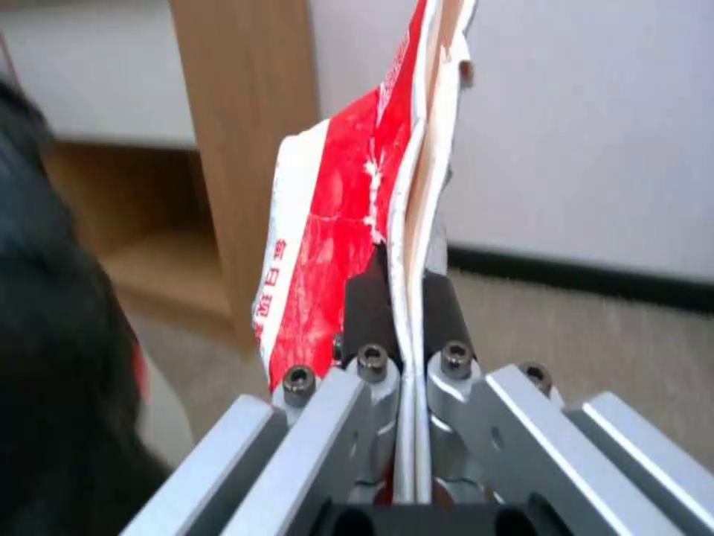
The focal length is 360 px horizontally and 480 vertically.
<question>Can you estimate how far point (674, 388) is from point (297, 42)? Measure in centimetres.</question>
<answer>around 74.2 cm</answer>
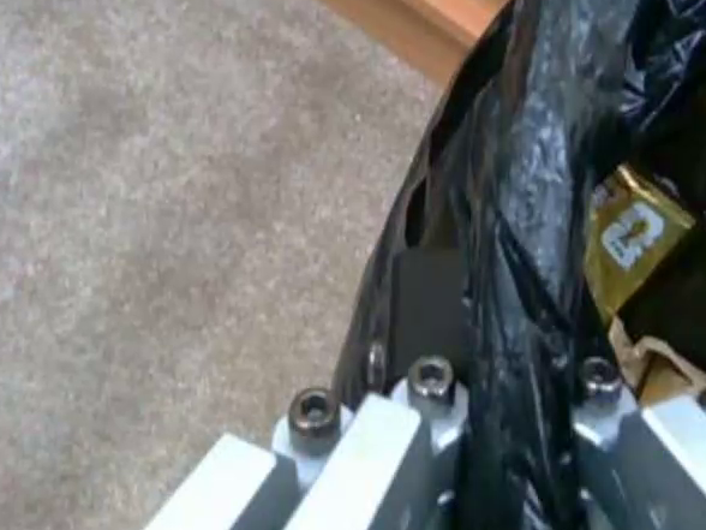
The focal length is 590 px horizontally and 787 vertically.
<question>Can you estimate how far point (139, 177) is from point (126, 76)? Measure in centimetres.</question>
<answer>around 8.5 cm</answer>
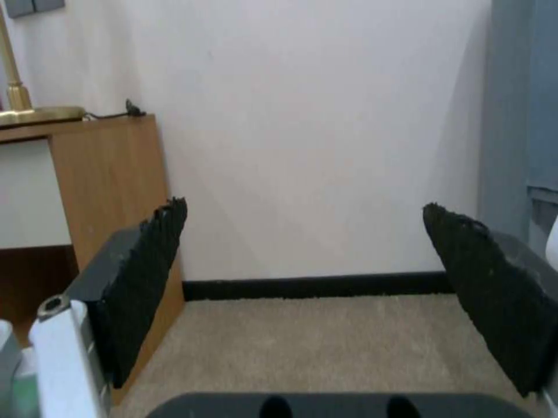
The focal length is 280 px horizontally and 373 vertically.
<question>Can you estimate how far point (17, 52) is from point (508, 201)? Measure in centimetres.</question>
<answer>around 130.1 cm</answer>
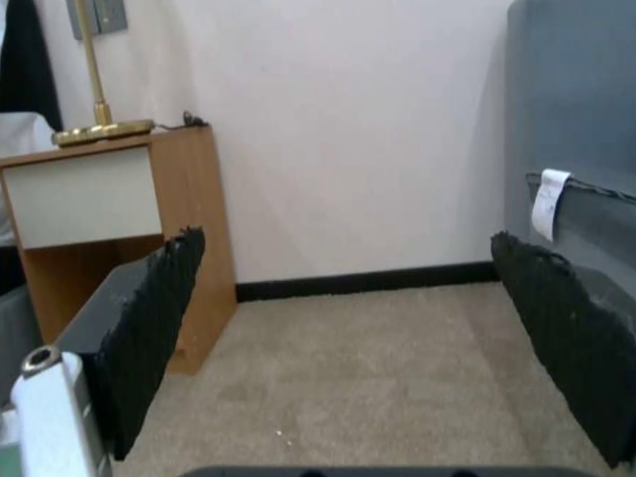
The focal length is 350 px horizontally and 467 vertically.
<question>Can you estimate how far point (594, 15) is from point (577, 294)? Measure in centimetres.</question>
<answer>around 92.1 cm</answer>
